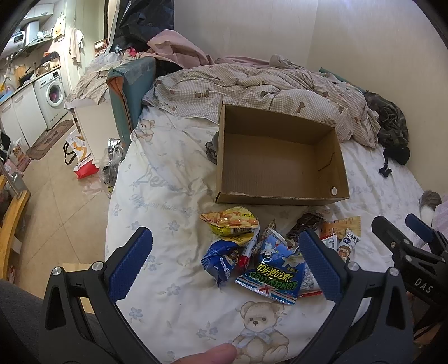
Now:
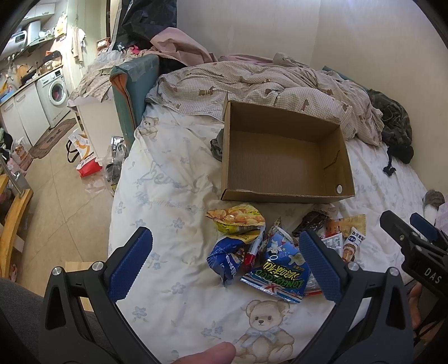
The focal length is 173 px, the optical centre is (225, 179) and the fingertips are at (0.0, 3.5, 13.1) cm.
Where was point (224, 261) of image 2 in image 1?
[218, 263]
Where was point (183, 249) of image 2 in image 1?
[178, 251]
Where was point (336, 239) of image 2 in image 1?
[330, 241]
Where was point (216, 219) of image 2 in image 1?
[211, 222]
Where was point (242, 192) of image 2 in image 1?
[235, 195]
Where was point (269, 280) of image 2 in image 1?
[263, 282]
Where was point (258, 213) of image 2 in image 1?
[251, 216]
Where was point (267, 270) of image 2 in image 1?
[261, 271]
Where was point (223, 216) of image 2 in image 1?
[217, 219]
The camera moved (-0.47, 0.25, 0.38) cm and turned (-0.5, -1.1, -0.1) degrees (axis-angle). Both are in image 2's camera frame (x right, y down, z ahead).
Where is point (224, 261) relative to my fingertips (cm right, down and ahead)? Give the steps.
Match in image 1: (218, 263)
Lens distortion: small
Corrected for the turn = (218, 263) rotated by (0.5, 1.1, 0.1) degrees = (221, 261)
Shift in x = 221 - 224 = -3 px, too small to triangulate
Depth ≈ 22.1 cm
Right of the camera ≈ -0.1 cm
Down from the camera ≈ 11.4 cm
From the fingertips = (right, down, depth) - fingertips = (-0.1, 11.4, 22.1) - (0.0, 3.5, 13.1) = (-0.1, 7.9, 9.0) cm
Would closing now pinch that exact spot? no
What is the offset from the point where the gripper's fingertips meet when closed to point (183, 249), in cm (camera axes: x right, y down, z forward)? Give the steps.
Match in image 1: (178, 251)
Lens distortion: small
Corrected for the turn = (178, 251) rotated by (0.5, 1.1, 0.1) degrees = (182, 249)
Shift in x = 182 - 183 = -1 px, too small to triangulate
Depth ≈ 27.5 cm
Right of the camera ≈ -7.2 cm
Down from the camera ≈ 12.0 cm
From the fingertips = (right, down, depth) - fingertips = (-7.2, 12.0, 27.5) - (0.0, 3.5, 13.1) = (-7.2, 8.5, 14.4) cm
Would closing now pinch that exact spot? no
